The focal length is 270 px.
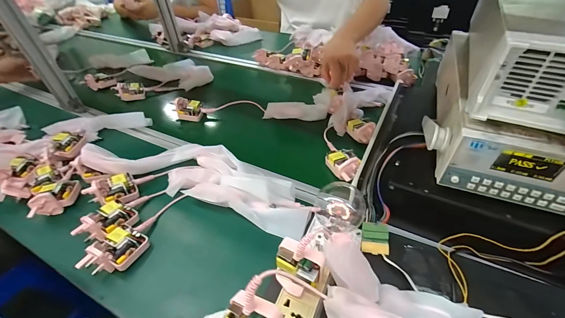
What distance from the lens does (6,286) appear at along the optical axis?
77.7 cm

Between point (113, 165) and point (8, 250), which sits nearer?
point (113, 165)

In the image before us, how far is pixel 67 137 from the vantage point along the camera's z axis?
2.060 feet

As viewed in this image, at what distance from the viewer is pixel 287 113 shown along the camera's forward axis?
727 millimetres

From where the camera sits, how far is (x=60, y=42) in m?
1.298

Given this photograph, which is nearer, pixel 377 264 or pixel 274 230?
pixel 377 264

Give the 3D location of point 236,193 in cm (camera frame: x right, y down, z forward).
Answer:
(-8.5, 6.3, 50.4)

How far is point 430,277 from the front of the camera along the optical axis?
0.398 meters

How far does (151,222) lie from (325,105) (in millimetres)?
482

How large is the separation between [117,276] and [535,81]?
62.0cm

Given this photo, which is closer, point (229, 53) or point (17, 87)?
point (17, 87)

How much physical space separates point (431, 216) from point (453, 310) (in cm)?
14.4

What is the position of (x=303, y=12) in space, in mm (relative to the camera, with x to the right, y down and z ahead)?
(94, -652, 1214)

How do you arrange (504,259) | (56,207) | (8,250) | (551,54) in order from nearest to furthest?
1. (551,54)
2. (504,259)
3. (56,207)
4. (8,250)

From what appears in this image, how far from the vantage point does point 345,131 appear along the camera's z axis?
0.661 meters

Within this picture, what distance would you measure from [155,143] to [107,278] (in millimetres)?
436

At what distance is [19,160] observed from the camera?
1.978 ft

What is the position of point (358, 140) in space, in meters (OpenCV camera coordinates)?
(0.172, -0.041, 0.612)

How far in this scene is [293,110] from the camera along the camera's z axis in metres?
0.720

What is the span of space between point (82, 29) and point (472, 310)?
1.847 m

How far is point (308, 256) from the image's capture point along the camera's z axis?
33.3 centimetres

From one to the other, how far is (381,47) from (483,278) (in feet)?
2.207

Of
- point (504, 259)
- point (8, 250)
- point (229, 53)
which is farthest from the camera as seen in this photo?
point (229, 53)
